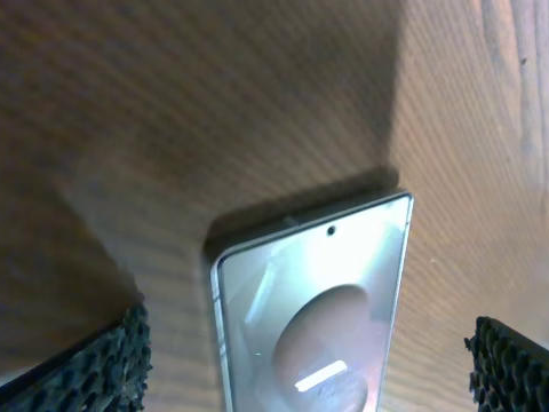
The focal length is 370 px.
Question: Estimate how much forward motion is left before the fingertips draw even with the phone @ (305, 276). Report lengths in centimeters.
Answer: 2.9 cm

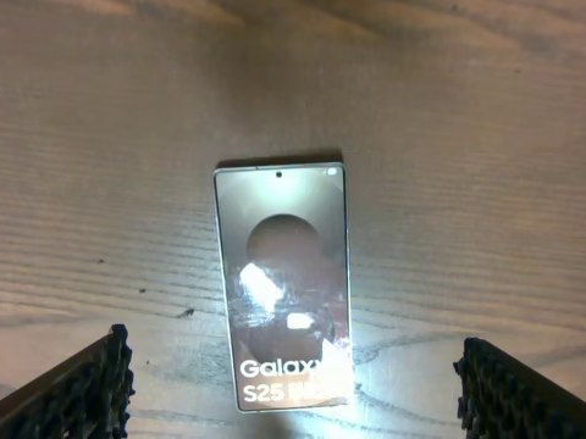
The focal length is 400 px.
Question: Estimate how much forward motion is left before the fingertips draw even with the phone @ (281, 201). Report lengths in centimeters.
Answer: 14.4 cm

